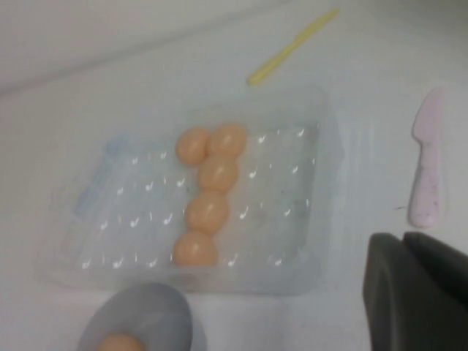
Question: Tell me if the egg at (208,212) is wider than 0.9 in. True or false?
Answer: True

